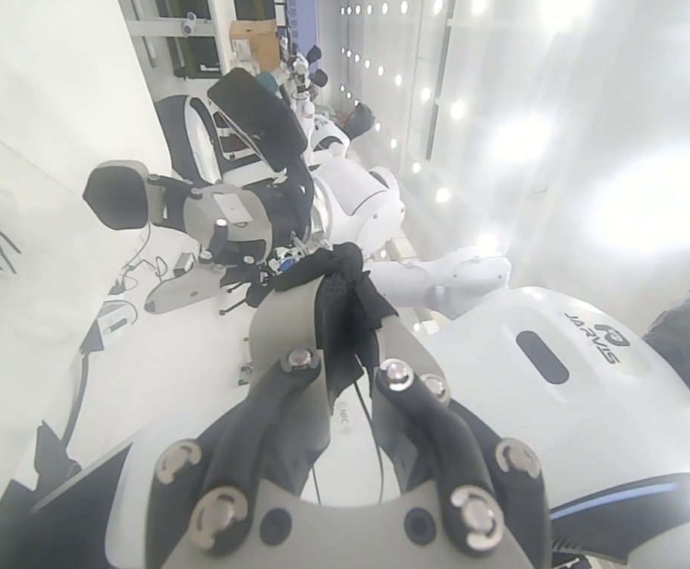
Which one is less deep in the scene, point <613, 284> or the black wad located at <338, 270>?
the black wad located at <338, 270>
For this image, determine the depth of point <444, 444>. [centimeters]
7.1cm
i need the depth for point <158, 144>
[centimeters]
63.6cm
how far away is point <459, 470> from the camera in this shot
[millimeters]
65mm
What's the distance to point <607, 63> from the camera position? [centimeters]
340.3cm
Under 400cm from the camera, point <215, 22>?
yep
